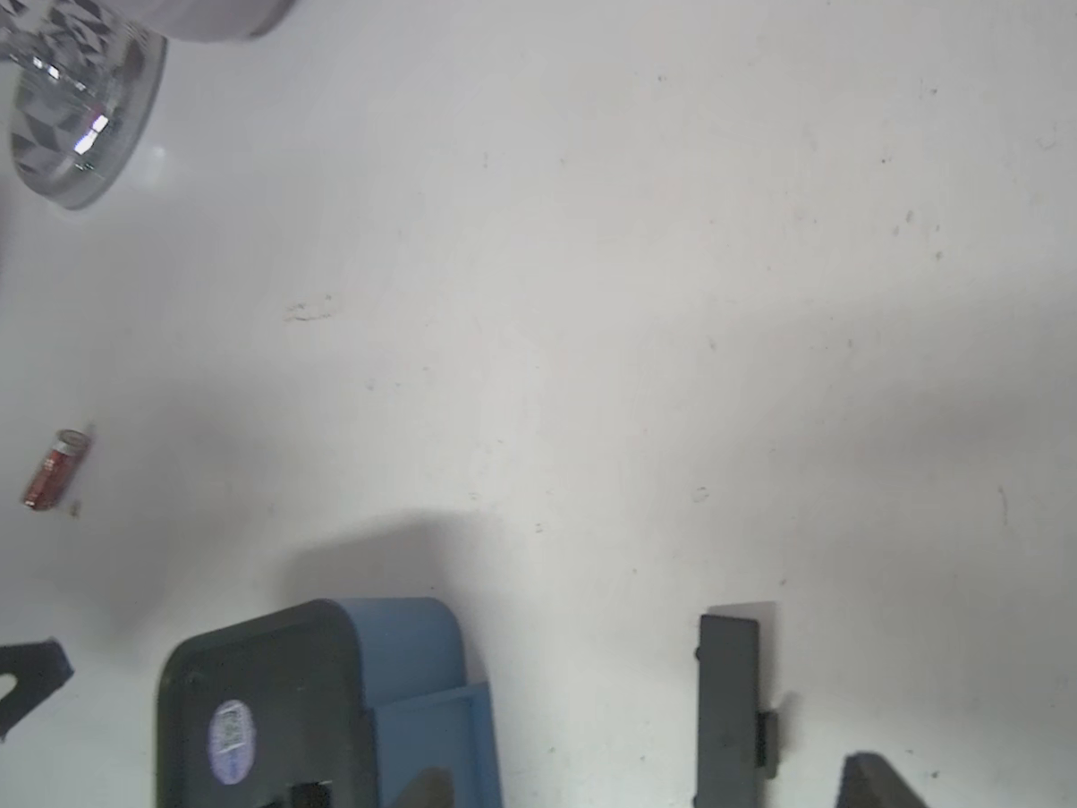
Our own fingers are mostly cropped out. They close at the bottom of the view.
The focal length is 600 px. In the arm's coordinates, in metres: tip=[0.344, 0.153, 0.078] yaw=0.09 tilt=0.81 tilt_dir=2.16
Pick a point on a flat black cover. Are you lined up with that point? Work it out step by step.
Flat black cover: at (730, 743)
Going straight down, the gripper lands at: (703, 715)
Offset right in the image ≈ 0.007 m
Offset up in the image ≈ -0.006 m
Image right, in the arm's axes = (cos(yaw), sin(yaw)) = (cos(0.09), sin(0.09)) = (0.996, 0.090)
Image up, in the arm's axes = (-sin(yaw), cos(yaw)) = (-0.090, 0.996)
Move = offset right × image right + offset up × image up = 0.007 × (0.996, 0.090) + (-0.006) × (-0.090, 0.996) = (0.008, -0.005) m
Goal = tip + move = (0.344, 0.153) + (0.008, -0.005) = (0.352, 0.148) m
Distance to move = √(0.008² + (-0.005)²) = 0.009 m
Lined up (within 0.02 m)? 0.009 < 0.02, so yes
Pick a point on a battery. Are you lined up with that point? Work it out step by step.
Battery: at (56, 468)
Going straight down, the gripper lands at: (703, 715)
Offset right in the image ≈ -0.342 m
Offset up in the image ≈ 0.084 m
Image right, in the arm's axes = (cos(yaw), sin(yaw)) = (cos(0.09), sin(0.09)) = (0.996, 0.090)
Image up, in the arm's axes = (-sin(yaw), cos(yaw)) = (-0.090, 0.996)
Move = offset right × image right + offset up × image up = -0.342 × (0.996, 0.090) + 0.084 × (-0.090, 0.996) = (-0.348, 0.053) m
Goal = tip + move = (0.344, 0.153) + (-0.348, 0.053) = (-0.004, 0.206) m
Distance to move = √((-0.348)² + 0.053²) = 0.352 m
Lined up (within 0.02 m)? 0.352 ≥ 0.02, so no
